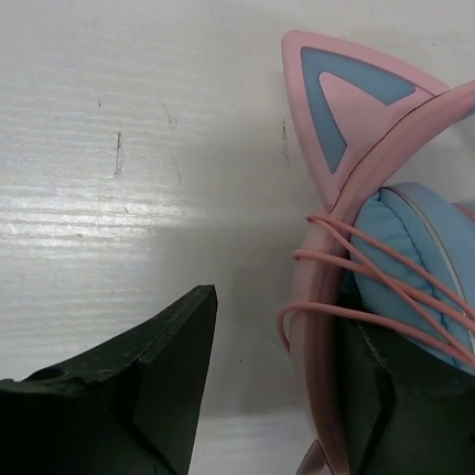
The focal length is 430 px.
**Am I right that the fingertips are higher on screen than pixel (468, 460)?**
Yes.

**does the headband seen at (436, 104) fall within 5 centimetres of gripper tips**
No.

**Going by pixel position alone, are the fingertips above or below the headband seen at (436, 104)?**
Below.

